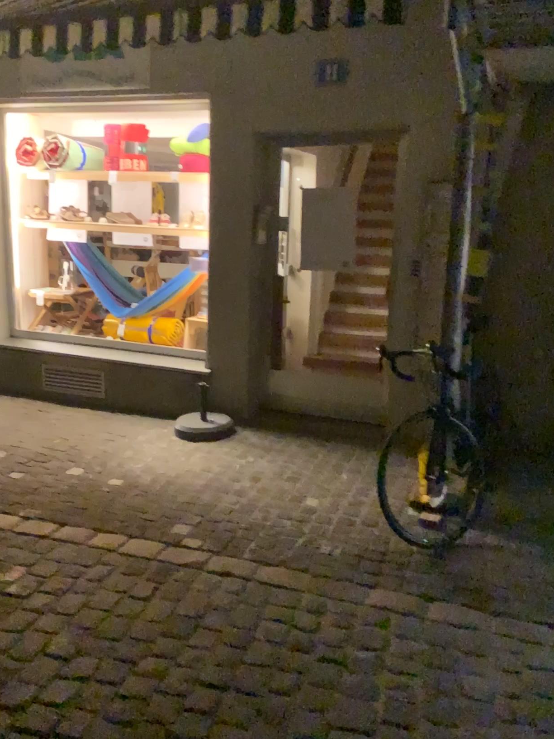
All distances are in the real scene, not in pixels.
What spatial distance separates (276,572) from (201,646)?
646 mm

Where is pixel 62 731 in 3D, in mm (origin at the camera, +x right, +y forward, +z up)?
(-682, 2309, -1148)

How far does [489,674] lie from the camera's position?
2.68 m

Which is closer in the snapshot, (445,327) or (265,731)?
(265,731)

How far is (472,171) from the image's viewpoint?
4215 millimetres

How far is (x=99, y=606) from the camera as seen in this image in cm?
302

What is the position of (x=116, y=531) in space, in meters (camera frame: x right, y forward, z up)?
(-0.82, 3.69, -0.83)

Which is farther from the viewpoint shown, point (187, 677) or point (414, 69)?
point (414, 69)

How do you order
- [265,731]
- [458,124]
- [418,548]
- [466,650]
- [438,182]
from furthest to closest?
[438,182] > [458,124] > [418,548] > [466,650] > [265,731]

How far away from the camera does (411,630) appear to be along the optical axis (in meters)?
2.93

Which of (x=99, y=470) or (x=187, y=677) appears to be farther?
(x=99, y=470)

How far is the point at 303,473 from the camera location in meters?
4.43

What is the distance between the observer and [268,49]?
15.6 ft

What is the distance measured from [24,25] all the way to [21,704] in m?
3.48

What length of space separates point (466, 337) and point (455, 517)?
1.07 metres

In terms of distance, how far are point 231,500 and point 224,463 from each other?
541 mm

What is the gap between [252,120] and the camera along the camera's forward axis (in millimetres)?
4908

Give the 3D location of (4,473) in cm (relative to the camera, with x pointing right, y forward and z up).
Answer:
(-167, 440, -64)

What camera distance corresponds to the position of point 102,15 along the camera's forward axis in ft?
12.6

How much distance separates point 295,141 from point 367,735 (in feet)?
12.1

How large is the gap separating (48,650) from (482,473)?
237cm

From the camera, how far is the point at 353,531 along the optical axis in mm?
3726

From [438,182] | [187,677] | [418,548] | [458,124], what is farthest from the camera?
[438,182]
